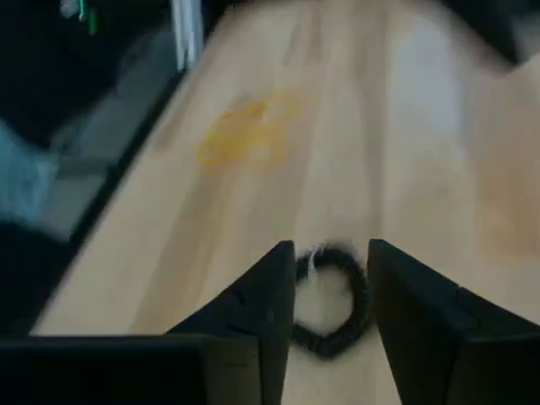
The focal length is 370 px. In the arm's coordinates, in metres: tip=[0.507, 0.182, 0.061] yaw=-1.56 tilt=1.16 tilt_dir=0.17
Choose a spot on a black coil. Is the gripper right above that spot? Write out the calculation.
Black coil: at (332, 256)
Going straight down, the gripper lands at: (378, 343)
Error right in the picture ≈ -0.016 m
Error up in the picture ≈ 0.042 m
Picture right, in the arm's axes = (cos(yaw), sin(yaw)) = (cos(-1.56), sin(-1.56)) = (0.011, -1.000)
Picture up, in the arm's axes = (-sin(yaw), cos(yaw)) = (1.000, 0.011)
Move = error right · picture right + error up · picture up = -0.016 · (0.011, -1.000) + 0.042 · (1.000, 0.011) = (0.042, 0.016) m
New position = tip + move = (0.507, 0.182) + (0.042, 0.016) = (0.549, 0.198) m
Length of the move = √(0.042² + 0.016²) = 0.045 m
Lined up (within 0.02 m)? 0.045 ≥ 0.02, so no
